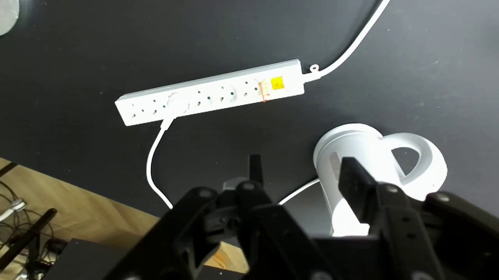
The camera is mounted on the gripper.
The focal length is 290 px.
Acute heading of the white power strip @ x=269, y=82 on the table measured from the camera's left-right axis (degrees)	13°
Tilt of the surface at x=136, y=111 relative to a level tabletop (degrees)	10°
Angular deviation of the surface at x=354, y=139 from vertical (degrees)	1°
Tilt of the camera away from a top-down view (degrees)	29°
